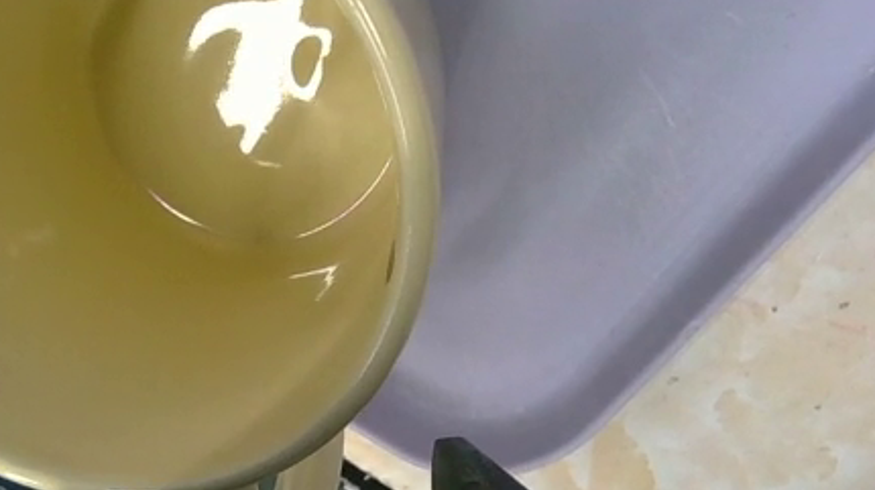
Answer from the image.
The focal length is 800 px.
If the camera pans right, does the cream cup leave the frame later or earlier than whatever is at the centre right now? Earlier
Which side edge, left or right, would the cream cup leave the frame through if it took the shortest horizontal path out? Left
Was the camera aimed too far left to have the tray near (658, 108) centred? Yes
